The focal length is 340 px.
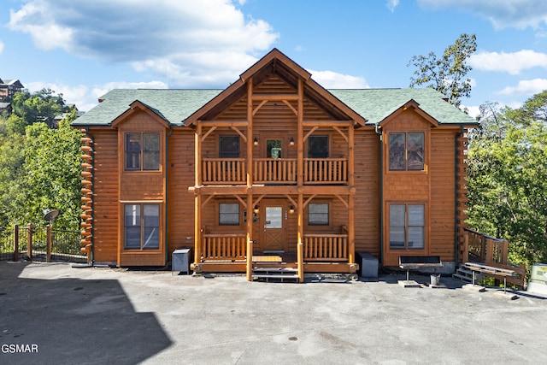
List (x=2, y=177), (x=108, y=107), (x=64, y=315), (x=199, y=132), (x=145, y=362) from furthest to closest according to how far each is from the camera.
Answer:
(x=2, y=177)
(x=108, y=107)
(x=199, y=132)
(x=64, y=315)
(x=145, y=362)

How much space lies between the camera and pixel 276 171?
1362 centimetres

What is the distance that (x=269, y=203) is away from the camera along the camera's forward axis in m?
15.0

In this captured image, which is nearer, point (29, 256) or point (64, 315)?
point (64, 315)

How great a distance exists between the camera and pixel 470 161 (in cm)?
2519

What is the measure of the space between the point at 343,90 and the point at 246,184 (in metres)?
8.48

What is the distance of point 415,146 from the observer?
1434 centimetres

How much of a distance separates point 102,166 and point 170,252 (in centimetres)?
474

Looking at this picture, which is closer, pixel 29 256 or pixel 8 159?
pixel 29 256

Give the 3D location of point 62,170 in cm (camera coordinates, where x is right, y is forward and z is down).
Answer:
(-1805, 2911, -103)

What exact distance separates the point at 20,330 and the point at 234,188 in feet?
24.7

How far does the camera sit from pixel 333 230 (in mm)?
14891

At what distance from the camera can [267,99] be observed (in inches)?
515

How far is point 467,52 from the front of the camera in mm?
31484

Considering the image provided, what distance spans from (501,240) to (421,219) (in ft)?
9.74

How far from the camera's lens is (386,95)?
17.6 meters

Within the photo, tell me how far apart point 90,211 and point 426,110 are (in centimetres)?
1564

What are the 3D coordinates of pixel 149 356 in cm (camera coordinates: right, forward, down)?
(-259, 712, 366)

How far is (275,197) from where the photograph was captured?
1497 centimetres

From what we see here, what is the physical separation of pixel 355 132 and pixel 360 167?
1.54 meters

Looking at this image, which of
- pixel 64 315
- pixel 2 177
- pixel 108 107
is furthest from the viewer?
pixel 2 177

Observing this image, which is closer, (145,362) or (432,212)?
(145,362)

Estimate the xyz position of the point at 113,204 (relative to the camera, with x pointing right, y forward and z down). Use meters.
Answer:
(-6.97, 14.77, 0.97)
